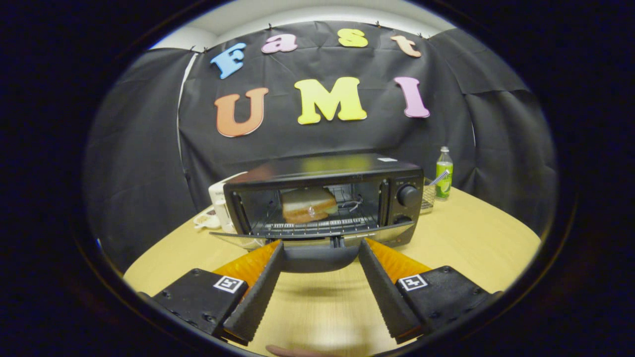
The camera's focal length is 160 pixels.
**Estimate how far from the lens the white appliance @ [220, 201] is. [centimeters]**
Somewhere near 32.5 cm.

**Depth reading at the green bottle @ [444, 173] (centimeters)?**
I'd estimate 32.0 cm.

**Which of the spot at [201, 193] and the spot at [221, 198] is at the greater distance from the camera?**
The spot at [201, 193] is more distant.

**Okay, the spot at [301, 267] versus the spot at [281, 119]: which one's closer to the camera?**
The spot at [301, 267], I think.

